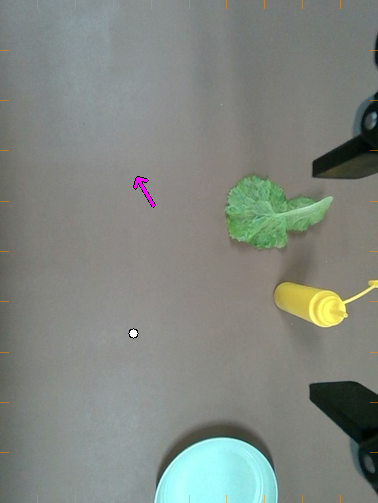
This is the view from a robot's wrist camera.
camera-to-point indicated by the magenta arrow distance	544 mm
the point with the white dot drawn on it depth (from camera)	545 mm
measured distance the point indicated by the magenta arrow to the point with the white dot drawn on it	242 mm
